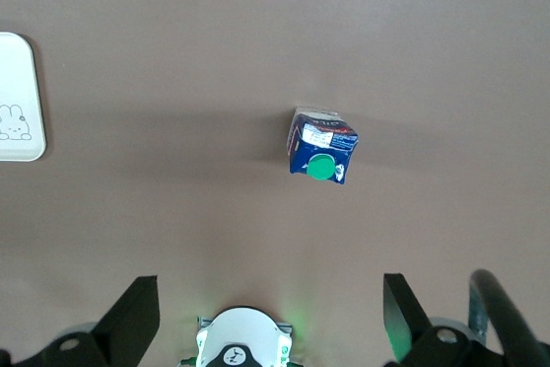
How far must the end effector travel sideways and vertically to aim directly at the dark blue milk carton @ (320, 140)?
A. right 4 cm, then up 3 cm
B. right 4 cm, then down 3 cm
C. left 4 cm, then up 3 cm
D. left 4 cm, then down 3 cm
A
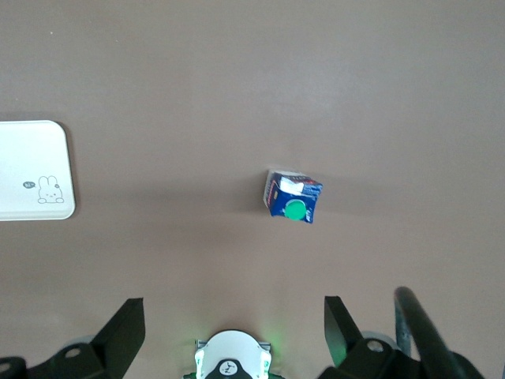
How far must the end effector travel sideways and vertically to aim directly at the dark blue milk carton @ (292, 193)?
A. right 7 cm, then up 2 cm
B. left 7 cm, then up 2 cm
A
